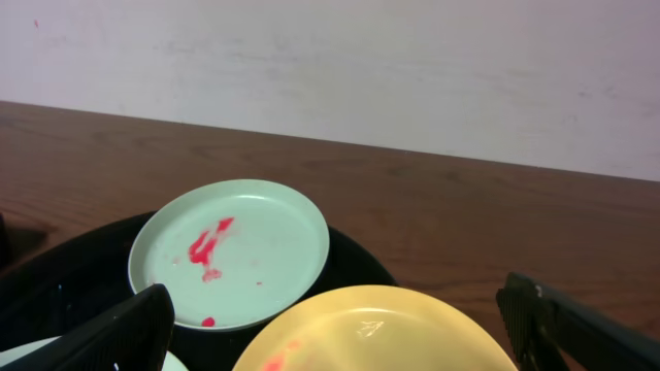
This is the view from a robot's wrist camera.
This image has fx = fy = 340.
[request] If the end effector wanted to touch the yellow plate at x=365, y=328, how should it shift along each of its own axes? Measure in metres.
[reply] Right: 0.030 metres, down: 0.141 metres, forward: 0.120 metres.
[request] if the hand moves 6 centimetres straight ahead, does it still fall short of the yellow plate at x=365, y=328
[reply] Yes.
